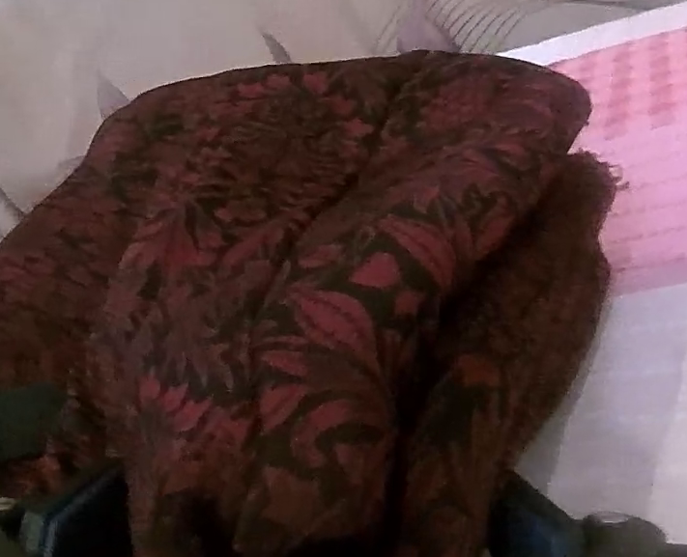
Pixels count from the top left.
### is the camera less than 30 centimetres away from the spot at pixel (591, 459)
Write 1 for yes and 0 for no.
1

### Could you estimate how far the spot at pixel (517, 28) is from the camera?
56.2 centimetres

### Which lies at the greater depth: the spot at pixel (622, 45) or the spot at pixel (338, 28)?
The spot at pixel (338, 28)

